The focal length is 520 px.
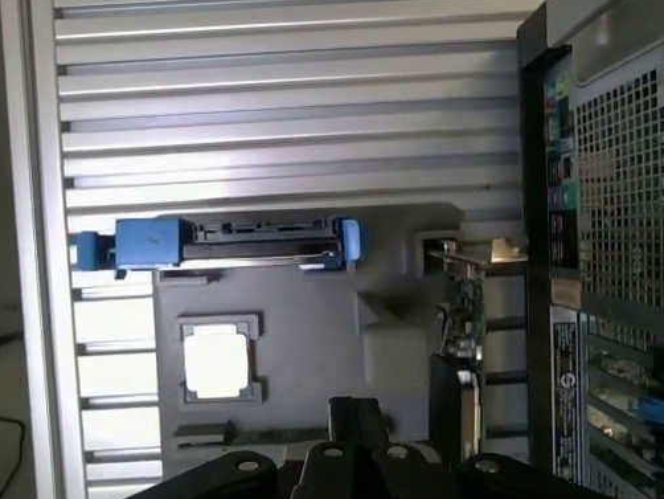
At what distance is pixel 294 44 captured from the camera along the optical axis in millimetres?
369

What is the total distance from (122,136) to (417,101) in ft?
0.70

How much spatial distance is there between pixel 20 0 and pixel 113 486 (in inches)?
14.06

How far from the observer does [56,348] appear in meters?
0.37

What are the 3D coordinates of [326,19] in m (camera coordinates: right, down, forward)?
(-0.004, -0.163, 0.369)

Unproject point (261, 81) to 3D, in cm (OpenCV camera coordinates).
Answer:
(-5.0, -11.9, 36.9)

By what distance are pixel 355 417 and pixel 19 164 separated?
0.34m

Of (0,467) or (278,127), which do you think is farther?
(0,467)

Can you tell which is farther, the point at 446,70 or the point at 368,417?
the point at 446,70

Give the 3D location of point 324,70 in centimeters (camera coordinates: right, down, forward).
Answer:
(-0.5, -12.7, 37.1)

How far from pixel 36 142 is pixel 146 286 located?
0.438 feet

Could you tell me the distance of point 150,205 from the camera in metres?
0.37

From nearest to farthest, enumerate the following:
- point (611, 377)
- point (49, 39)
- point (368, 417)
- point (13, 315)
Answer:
1. point (368, 417)
2. point (611, 377)
3. point (49, 39)
4. point (13, 315)

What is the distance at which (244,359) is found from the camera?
35.2 cm

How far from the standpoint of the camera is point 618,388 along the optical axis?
12.33 inches

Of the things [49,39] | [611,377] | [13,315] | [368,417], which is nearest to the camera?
[368,417]

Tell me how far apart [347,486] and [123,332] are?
315 millimetres

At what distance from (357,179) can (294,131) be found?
0.185ft

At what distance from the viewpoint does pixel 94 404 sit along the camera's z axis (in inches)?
14.59

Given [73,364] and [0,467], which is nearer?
[73,364]

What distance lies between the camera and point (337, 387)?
0.37m

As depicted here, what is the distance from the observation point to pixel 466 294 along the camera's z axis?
31.1 cm

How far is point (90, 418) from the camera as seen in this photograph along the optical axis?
0.37 meters
